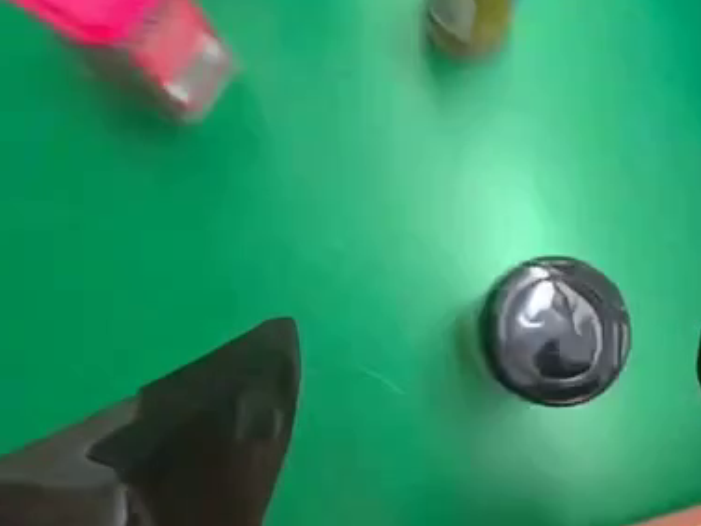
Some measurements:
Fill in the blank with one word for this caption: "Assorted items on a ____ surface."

Green

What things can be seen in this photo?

A round item with a shiny black top, a blurry pink and clear object, a blurry yellowish object and a dark gripper finger are in view.

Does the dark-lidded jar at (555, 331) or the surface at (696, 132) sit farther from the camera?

The surface at (696, 132)

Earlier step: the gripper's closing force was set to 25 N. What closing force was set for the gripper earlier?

25 N

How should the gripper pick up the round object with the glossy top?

Grip it gently around its sides

